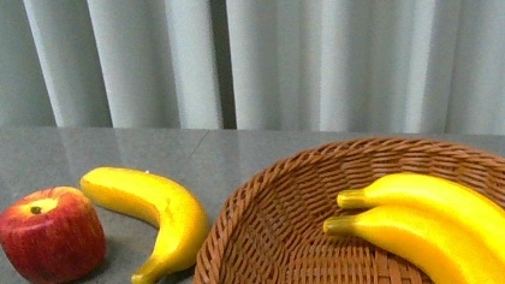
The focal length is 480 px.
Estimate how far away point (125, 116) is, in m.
0.657
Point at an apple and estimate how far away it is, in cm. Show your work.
Location: (49, 232)
Endpoints: (31, 193), (74, 279)
Size in the image = √((74 - 31)² + (279 - 193)²) = 96 px
Actual size ≈ 7.2 cm
Distance = focal length × actual size / size in the image = 480 × 7.2 / 96 = 36.0 cm
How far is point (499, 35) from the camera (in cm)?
60.3
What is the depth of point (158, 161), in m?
0.556
